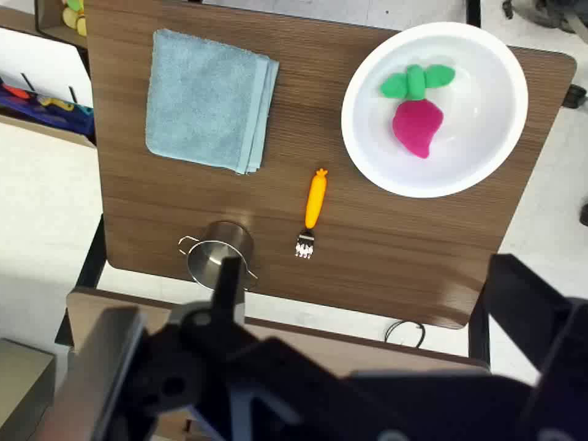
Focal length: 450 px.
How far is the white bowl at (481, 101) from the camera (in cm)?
50.8
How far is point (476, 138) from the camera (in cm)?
56.0
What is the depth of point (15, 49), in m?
1.069
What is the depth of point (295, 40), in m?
0.567
